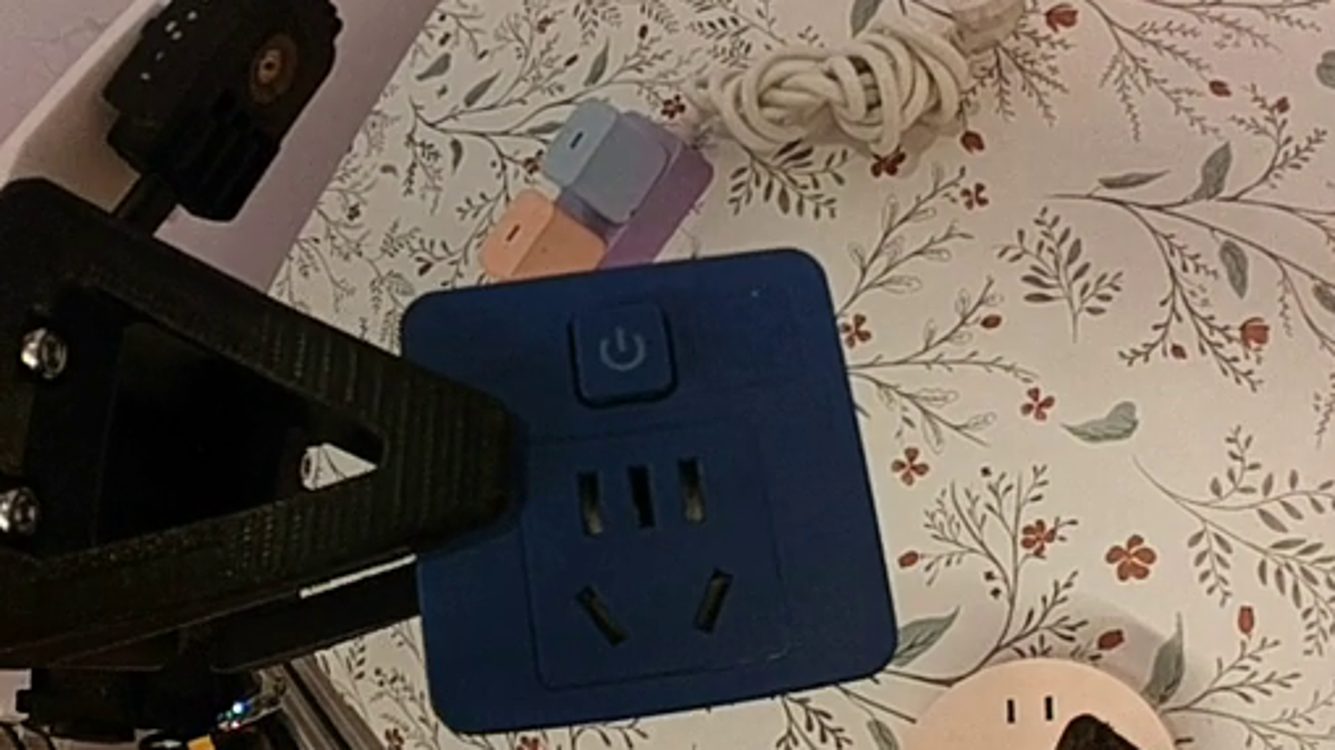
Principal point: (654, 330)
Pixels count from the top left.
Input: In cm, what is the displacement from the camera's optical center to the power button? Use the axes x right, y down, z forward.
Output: (-0.4, 0.4, 11.4)
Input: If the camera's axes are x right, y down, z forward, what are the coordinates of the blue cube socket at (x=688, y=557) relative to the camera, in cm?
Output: (0.4, 2.8, 10.7)
